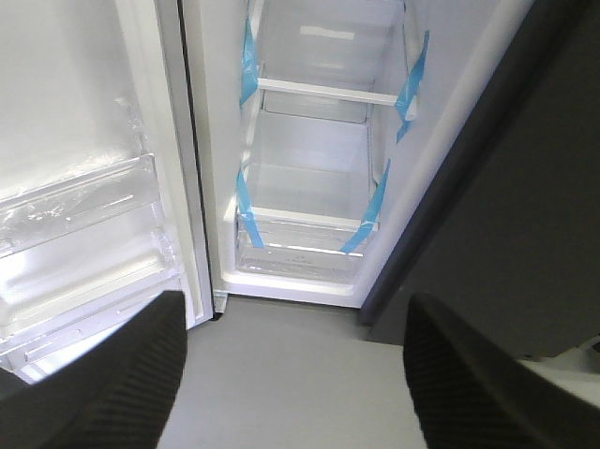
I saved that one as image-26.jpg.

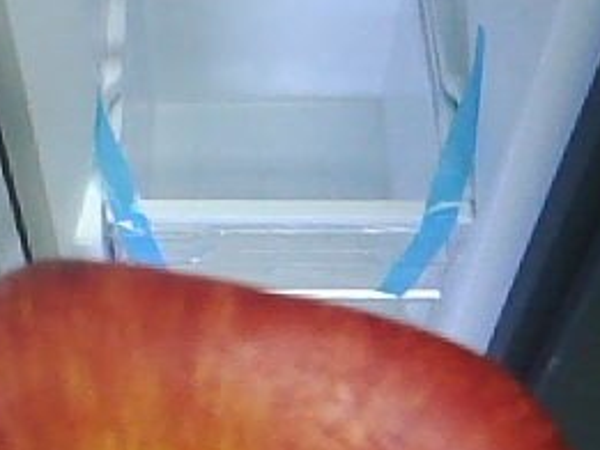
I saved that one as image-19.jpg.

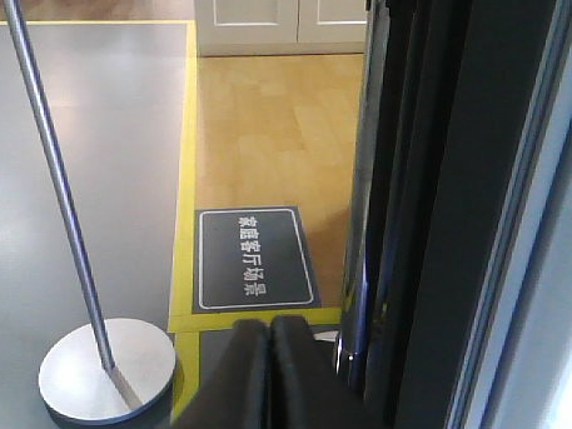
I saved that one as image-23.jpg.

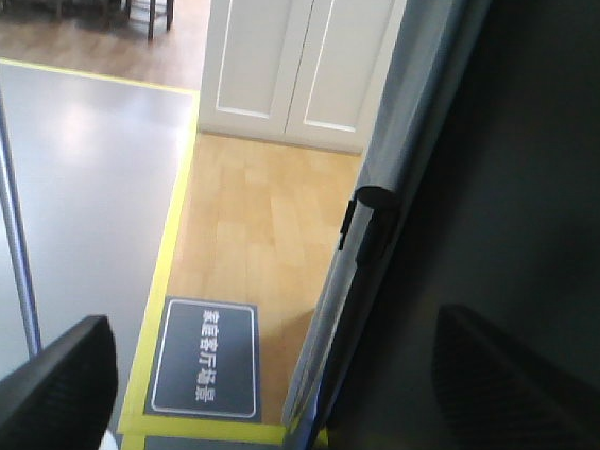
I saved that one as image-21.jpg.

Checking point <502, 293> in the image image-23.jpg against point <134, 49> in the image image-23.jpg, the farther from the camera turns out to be point <134, 49> in the image image-23.jpg.
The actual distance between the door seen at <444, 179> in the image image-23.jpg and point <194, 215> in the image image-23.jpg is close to 155.0 centimeters.
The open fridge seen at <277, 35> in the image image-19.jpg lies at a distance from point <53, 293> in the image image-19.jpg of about 116.9 centimeters.
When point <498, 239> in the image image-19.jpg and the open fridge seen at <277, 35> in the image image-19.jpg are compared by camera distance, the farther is the open fridge seen at <277, 35> in the image image-19.jpg.
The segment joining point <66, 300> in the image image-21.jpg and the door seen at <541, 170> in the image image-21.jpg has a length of 145.2 centimeters.
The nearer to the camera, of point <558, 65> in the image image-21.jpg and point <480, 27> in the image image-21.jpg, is point <558, 65> in the image image-21.jpg.
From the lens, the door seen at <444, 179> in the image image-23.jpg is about 31.3 centimeters away.
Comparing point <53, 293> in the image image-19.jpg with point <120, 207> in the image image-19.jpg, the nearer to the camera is point <53, 293> in the image image-19.jpg.
